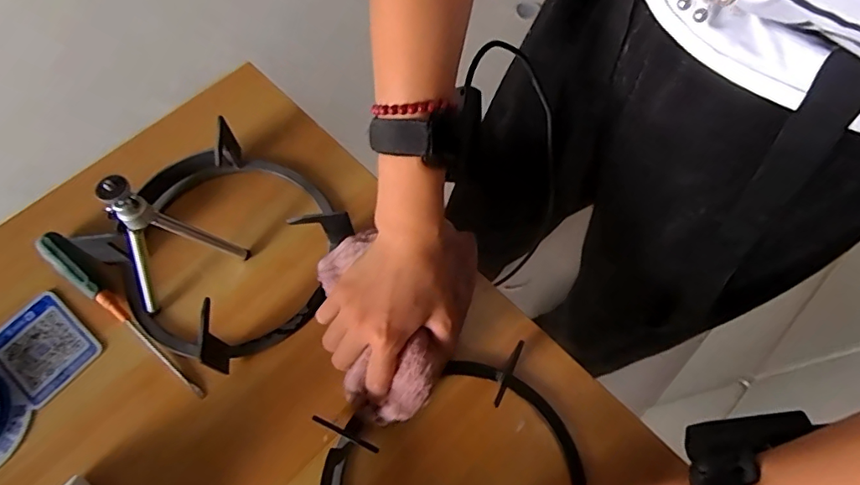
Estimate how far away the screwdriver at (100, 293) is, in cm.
44.9
